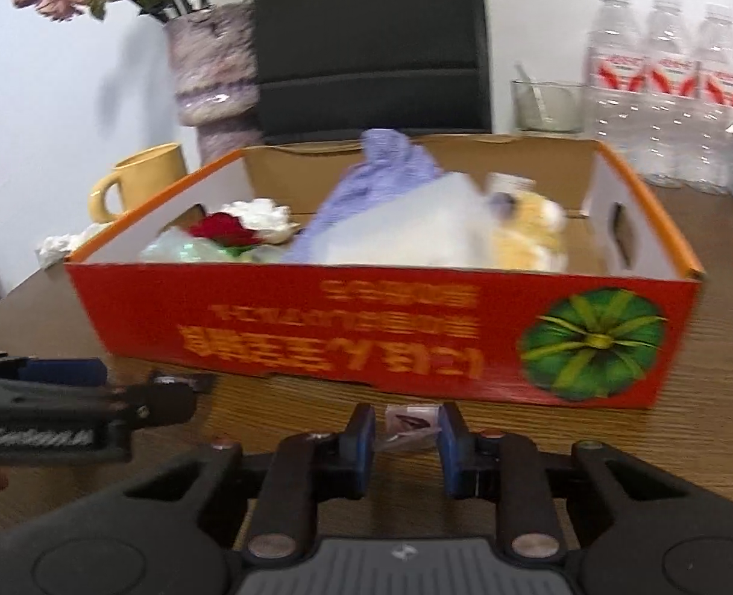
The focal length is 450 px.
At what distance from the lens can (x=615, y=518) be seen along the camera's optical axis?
56 mm

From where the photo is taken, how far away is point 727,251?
285 mm

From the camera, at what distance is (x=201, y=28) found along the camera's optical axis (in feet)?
1.450

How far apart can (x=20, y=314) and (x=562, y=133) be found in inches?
23.35

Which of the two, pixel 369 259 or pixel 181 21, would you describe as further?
pixel 181 21

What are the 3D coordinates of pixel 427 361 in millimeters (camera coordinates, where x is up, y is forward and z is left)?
(-27, 188, -26)

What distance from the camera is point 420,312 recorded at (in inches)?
6.82

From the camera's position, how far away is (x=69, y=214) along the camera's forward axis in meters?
0.911

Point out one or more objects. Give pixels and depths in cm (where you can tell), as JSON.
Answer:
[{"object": "small pink-and-white wrapper", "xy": [413, 420]}, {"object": "red cardboard box", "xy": [122, 308], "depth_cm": 23.1}, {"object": "glass dish", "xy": [547, 106]}]

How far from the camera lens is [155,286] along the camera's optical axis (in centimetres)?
21.0

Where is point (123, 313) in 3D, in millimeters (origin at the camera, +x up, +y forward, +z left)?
(-8, 233, 142)

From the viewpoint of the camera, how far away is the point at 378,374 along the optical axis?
201 mm

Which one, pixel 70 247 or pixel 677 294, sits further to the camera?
pixel 70 247

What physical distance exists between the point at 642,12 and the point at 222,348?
21.24 inches

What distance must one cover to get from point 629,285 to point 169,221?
0.312m

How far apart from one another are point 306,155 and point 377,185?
14.0 centimetres

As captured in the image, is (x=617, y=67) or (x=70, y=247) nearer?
(x=617, y=67)

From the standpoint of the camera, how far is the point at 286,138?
0.491 meters
